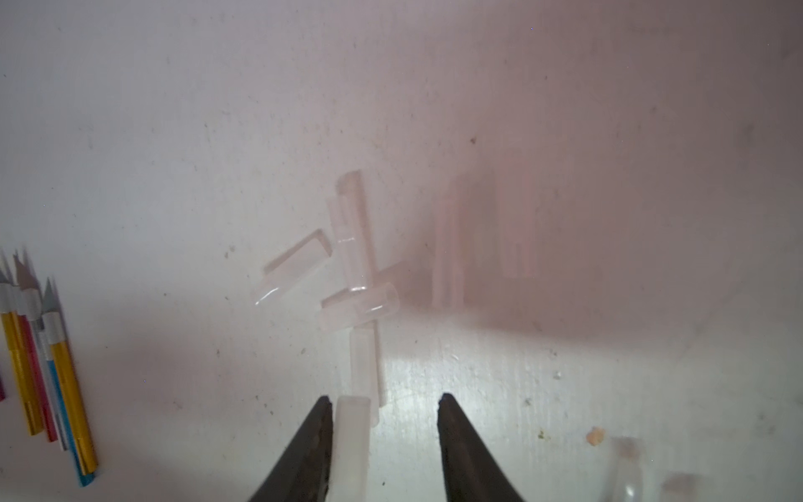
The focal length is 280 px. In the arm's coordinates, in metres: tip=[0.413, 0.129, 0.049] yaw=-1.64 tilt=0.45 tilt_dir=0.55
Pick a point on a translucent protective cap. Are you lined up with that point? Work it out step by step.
Translucent protective cap: pixel (374, 304)
Going straight down, the gripper lands at: (412, 357)
Offset right in the image ≈ -0.019 m
Offset up in the image ≈ 0.023 m
Image right, in the arm's axes = (cos(yaw), sin(yaw)) = (cos(-1.64), sin(-1.64)) = (-0.069, -0.998)
Image up, in the arm's axes = (-sin(yaw), cos(yaw)) = (0.998, -0.069)
Move = offset right × image right + offset up × image up = -0.019 × (-0.069, -0.998) + 0.023 × (0.998, -0.069) = (0.024, 0.017) m
Target = tip + move = (0.413, 0.129) + (0.024, 0.017) = (0.437, 0.146) m
Distance to move = √(0.024² + 0.017²) = 0.029 m
Lined up (within 0.02 m)? 0.029 ≥ 0.02, so no
